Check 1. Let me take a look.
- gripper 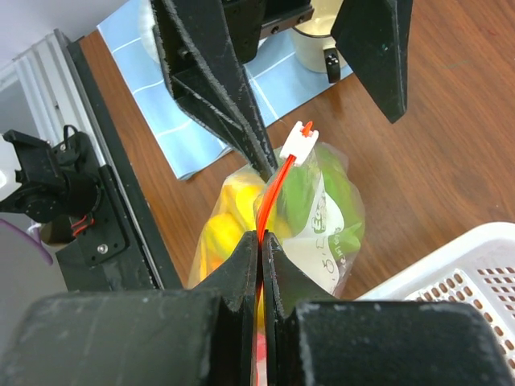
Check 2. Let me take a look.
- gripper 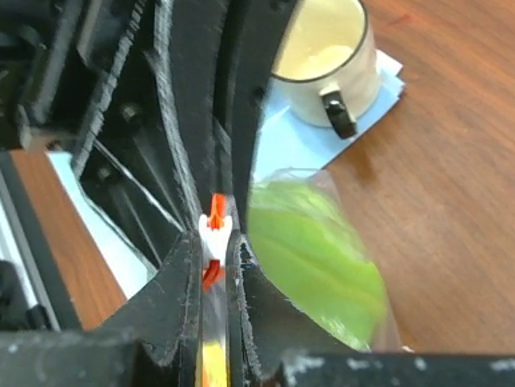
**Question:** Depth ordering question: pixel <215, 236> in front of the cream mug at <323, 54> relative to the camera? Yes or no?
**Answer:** yes

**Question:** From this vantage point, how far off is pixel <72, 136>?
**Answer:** Depth: 191 millimetres.

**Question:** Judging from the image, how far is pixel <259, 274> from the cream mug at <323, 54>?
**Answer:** Roughly 394 millimetres.

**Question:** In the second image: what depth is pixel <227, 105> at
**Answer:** Estimated at 170 millimetres.

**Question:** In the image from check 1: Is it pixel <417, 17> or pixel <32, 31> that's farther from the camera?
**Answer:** Pixel <32, 31>, by depth.

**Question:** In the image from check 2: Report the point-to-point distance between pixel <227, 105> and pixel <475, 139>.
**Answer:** Best guess: 305 millimetres.

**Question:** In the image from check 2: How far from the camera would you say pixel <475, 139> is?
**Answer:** 418 millimetres from the camera.

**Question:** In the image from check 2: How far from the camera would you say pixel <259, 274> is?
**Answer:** Looks like 111 millimetres.

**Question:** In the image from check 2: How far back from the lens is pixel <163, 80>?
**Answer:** Somewhere near 153 millimetres.

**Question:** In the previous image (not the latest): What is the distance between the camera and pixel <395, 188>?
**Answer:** I'd say 377 millimetres.

